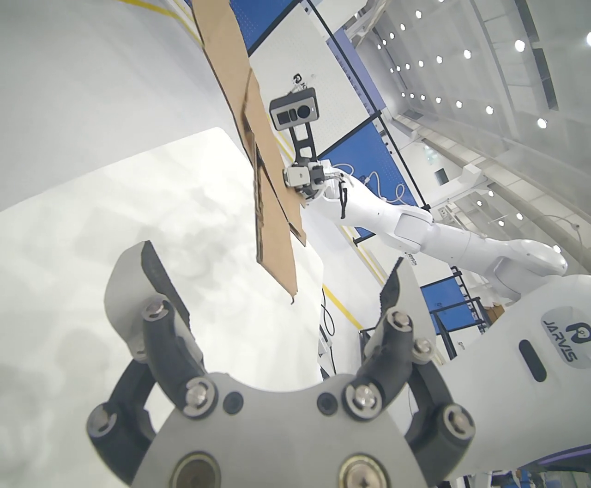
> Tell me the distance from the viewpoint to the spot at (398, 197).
Approximately 2.90m.
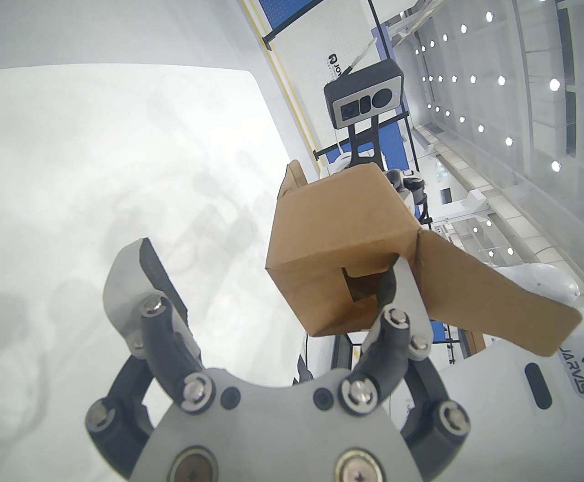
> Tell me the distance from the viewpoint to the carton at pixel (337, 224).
Approximately 0.12m.
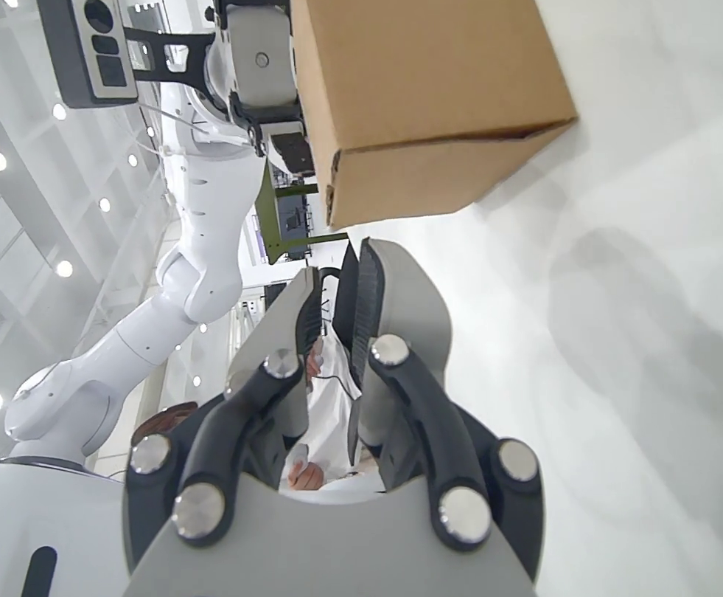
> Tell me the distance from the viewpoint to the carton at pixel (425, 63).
Approximately 0.10m.
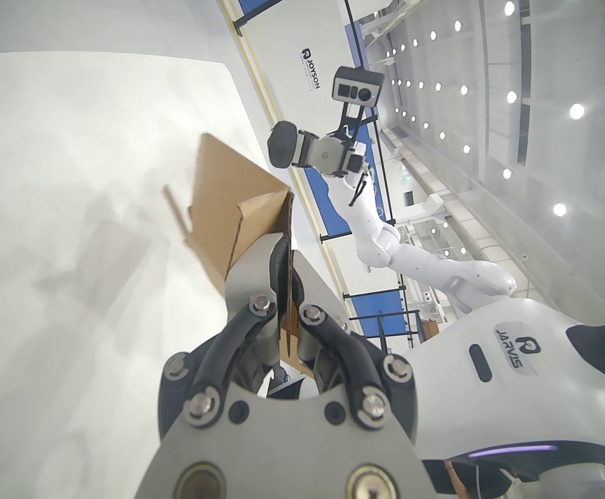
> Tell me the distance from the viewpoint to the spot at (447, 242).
Approximately 5.51m.
